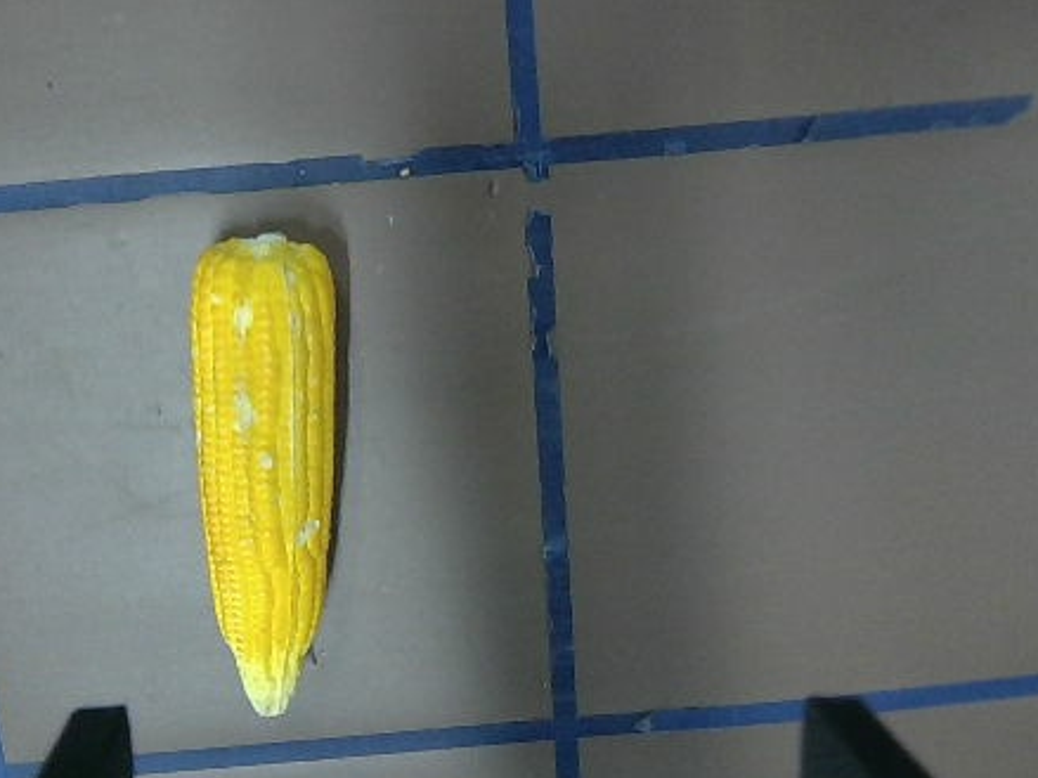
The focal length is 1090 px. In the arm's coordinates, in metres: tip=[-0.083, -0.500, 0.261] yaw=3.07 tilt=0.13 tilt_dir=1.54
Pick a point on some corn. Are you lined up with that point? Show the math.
Corn: at (268, 474)
Where the gripper would land: (401, 322)
Offset right in the image ≈ -0.050 m
Offset up in the image ≈ -0.047 m
Image right, in the arm's axes = (cos(yaw), sin(yaw)) = (cos(3.07), sin(3.07)) = (-0.997, 0.072)
Image up, in the arm's axes = (-sin(yaw), cos(yaw)) = (-0.072, -0.997)
Move = offset right × image right + offset up × image up = -0.050 × (-0.997, 0.072) + (-0.047) × (-0.072, -0.997) = (0.053, 0.043) m
Target = tip + move = (-0.083, -0.500) + (0.053, 0.043) = (-0.030, -0.457) m
Length of the move = √(0.053² + 0.043²) = 0.068 m
Lined up (within 0.02 m)? 0.068 ≥ 0.02, so no
